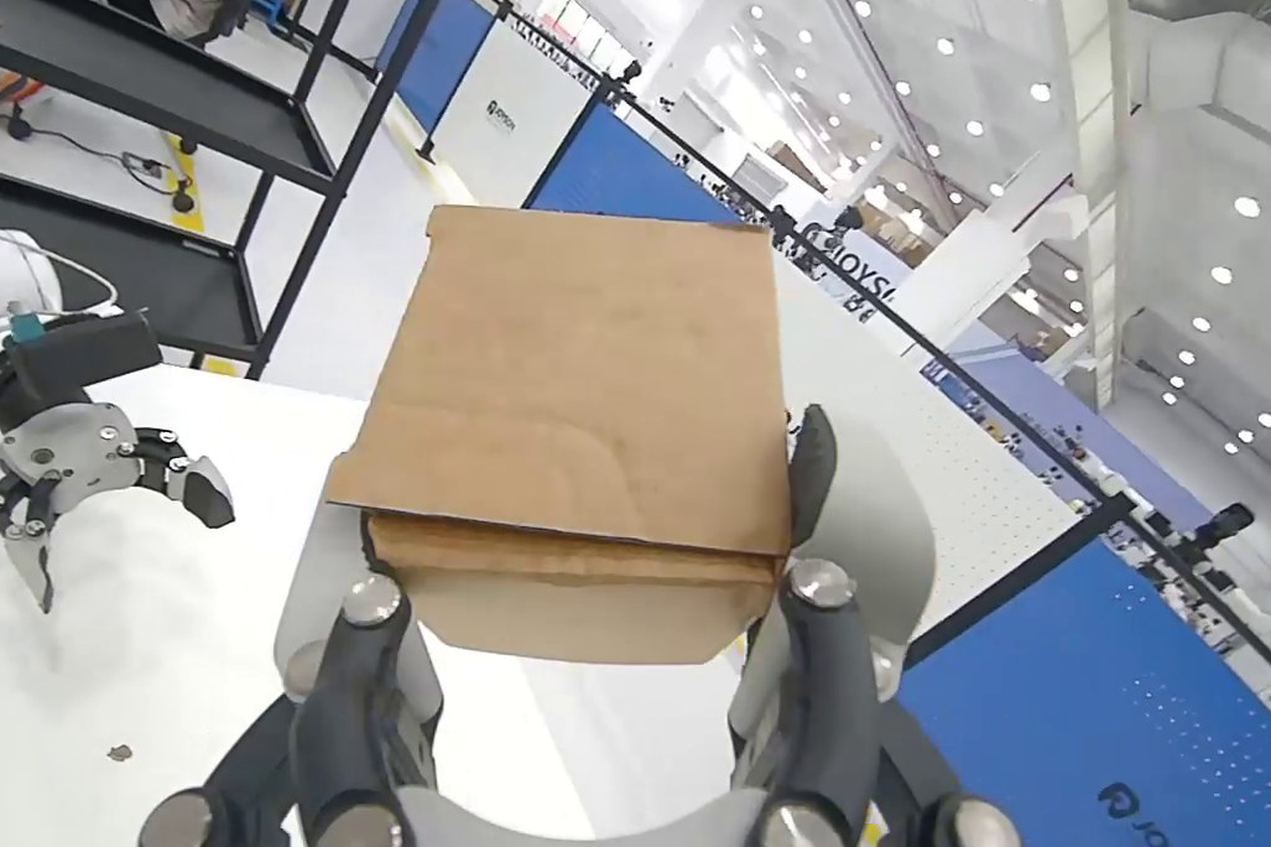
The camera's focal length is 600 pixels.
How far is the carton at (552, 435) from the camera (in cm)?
10.4
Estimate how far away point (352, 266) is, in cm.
224.9
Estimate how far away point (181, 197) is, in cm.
183.9
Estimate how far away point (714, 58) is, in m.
5.25
